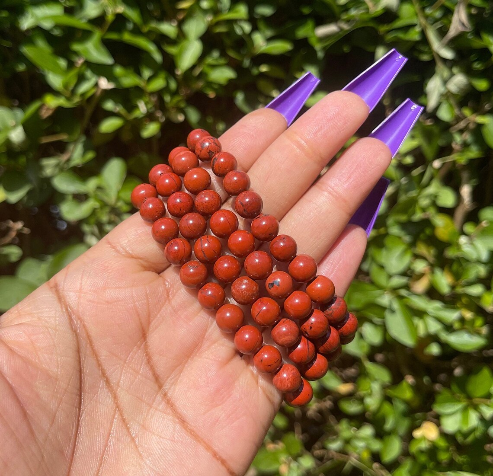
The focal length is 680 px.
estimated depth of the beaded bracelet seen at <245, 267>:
188 millimetres
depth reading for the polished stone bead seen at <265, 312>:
184 millimetres
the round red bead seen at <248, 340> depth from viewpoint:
182 millimetres
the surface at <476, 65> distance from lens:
191 millimetres
